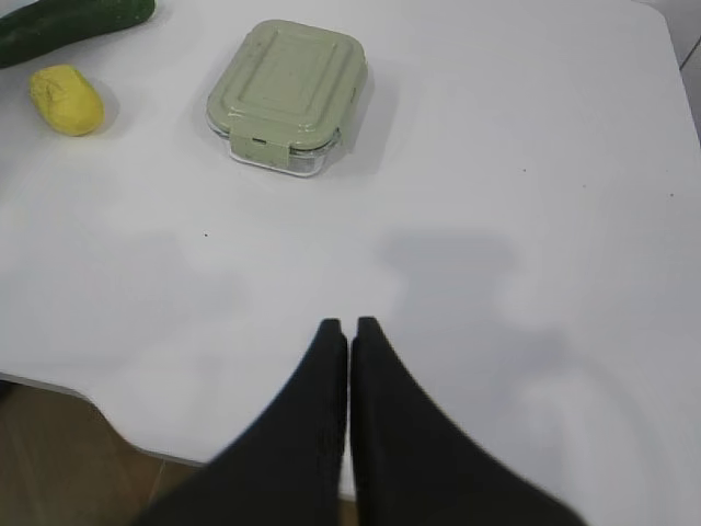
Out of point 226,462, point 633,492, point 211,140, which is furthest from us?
point 211,140

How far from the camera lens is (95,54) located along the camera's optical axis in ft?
1.660

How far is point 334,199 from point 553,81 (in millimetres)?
279

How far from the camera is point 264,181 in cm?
44.3

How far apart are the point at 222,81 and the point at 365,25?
0.210 meters

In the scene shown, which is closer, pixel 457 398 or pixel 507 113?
pixel 457 398

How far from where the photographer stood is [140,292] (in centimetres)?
37.8

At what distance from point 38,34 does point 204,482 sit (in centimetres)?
53.2

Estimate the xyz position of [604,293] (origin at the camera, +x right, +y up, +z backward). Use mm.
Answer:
(193, -38, -416)

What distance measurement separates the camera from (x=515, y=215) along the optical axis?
1.476 feet

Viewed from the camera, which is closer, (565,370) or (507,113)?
(565,370)

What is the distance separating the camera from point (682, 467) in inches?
13.70

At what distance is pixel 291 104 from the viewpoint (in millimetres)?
410

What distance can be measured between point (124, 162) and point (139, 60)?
12.6 centimetres

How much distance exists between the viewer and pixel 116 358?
350mm

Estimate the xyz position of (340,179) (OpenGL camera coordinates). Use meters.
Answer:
(-0.011, 0.054, -0.452)

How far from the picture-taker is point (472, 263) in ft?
1.373

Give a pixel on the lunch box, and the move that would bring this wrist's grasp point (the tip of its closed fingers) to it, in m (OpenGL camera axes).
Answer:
[286,92], offset (-0.050, 0.142, -0.296)
